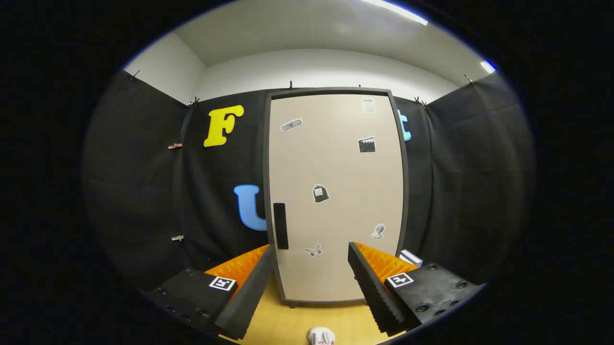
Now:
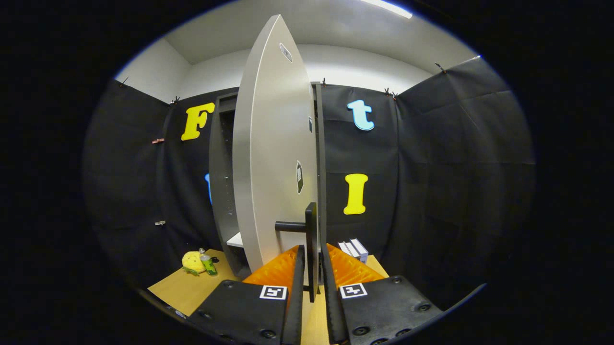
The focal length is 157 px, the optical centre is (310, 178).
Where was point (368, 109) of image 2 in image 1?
[404, 119]
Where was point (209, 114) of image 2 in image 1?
[237, 117]
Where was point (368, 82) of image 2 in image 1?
[398, 90]
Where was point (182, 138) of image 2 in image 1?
[205, 144]
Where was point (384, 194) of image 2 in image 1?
[420, 203]
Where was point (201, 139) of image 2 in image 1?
[228, 146]
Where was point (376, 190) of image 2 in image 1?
[412, 199]
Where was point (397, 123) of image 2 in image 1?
[429, 132]
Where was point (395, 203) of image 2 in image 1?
[429, 211]
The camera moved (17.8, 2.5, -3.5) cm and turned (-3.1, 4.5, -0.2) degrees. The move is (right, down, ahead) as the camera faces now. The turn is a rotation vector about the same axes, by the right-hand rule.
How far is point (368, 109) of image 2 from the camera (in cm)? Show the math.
Same point in image 1: (404, 119)
Lens distortion: too large to triangulate
Estimated depth ≈ 94.5 cm
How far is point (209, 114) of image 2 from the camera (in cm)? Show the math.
Same point in image 1: (237, 117)
Lens distortion: too large to triangulate
Estimated depth ≈ 80.5 cm
